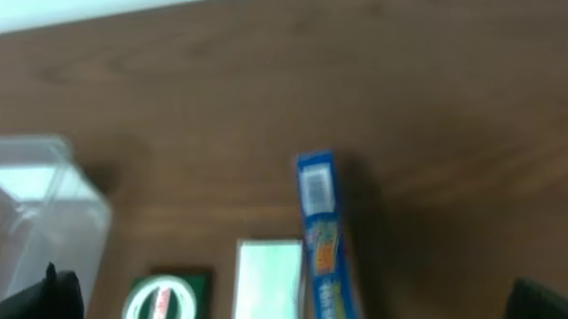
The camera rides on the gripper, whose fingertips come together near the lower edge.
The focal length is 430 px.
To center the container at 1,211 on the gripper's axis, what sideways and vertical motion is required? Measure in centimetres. Left: 28.4 centimetres, down: 15.2 centimetres
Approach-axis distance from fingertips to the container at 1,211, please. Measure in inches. 10.9 inches
